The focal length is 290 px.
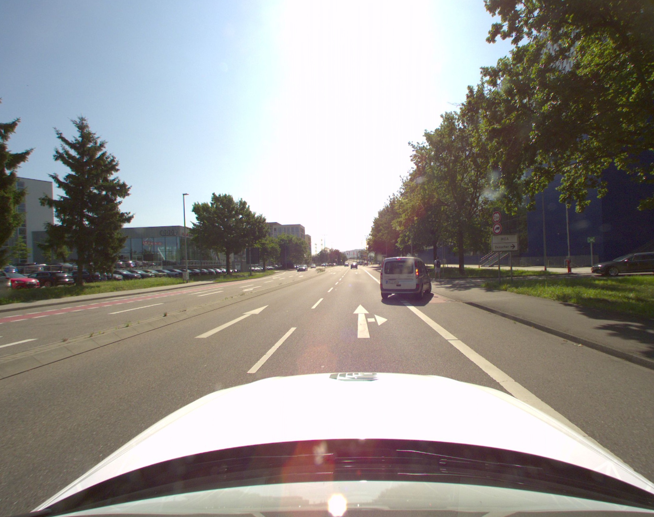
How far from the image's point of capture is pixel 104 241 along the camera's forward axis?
24.4m

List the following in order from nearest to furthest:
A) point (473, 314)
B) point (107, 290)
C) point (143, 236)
point (473, 314) → point (107, 290) → point (143, 236)

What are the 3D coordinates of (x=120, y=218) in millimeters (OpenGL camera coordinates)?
(-16674, 3160, -25121)

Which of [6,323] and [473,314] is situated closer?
[473,314]

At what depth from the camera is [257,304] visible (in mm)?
11474

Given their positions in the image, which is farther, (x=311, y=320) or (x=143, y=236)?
(x=143, y=236)

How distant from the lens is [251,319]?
830 centimetres

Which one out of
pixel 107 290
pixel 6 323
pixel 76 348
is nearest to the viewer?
pixel 76 348

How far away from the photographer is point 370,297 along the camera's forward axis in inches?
507

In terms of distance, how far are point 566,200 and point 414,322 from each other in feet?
38.8

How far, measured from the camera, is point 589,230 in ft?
93.0

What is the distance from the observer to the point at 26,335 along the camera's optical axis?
7.69m

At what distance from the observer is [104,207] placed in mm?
24464

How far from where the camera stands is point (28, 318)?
37.6 feet

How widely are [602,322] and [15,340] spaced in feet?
42.4

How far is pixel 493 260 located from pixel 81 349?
161ft

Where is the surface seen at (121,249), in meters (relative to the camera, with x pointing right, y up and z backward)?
(-17.54, 0.73, -26.57)

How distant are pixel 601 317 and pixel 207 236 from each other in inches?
1933

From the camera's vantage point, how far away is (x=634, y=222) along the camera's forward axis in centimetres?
2610

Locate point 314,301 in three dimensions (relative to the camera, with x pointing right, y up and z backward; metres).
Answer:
(-0.45, -1.74, -11.97)

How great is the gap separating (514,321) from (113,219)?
27.9m

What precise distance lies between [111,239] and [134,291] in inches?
176

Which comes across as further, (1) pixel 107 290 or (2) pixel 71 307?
(1) pixel 107 290
